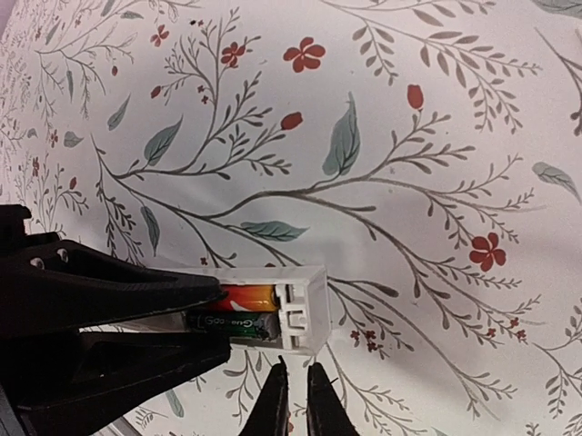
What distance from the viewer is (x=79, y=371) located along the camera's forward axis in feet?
0.28

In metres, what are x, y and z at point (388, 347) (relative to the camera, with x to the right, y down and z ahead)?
(0.038, 0.052, 0.112)

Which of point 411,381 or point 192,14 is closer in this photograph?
point 411,381

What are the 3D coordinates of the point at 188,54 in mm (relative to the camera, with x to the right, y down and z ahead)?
(-53, -83, 138)

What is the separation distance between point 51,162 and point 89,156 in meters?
0.07

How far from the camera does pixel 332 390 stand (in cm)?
7.4

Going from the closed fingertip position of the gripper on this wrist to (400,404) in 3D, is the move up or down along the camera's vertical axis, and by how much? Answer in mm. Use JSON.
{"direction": "down", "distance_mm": 28}

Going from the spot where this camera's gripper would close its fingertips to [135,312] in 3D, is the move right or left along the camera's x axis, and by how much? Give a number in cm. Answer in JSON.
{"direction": "left", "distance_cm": 4.8}

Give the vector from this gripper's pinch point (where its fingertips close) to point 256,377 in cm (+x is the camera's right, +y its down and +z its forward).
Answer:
(-1.8, 2.6, 4.2)

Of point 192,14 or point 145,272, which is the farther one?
point 192,14

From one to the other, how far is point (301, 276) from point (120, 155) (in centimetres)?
13.0

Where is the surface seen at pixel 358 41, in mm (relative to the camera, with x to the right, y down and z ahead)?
(26, -69, 108)

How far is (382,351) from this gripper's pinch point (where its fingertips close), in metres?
0.04

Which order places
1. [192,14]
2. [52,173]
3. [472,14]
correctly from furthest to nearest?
1. [52,173]
2. [192,14]
3. [472,14]

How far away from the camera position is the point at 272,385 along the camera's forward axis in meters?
0.08

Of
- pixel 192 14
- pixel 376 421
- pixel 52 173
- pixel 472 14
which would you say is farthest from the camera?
pixel 52 173

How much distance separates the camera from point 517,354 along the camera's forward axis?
9.2 cm

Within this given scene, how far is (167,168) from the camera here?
0.479 feet

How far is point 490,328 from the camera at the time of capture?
96 millimetres

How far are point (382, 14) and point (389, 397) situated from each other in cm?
15.9

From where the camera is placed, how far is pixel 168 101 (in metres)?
0.14

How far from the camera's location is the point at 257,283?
0.11 metres

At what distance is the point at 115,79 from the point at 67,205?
9.9 centimetres

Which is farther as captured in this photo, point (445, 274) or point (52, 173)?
point (52, 173)

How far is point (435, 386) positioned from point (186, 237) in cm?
13.1

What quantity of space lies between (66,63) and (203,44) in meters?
0.16

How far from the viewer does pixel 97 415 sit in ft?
0.23
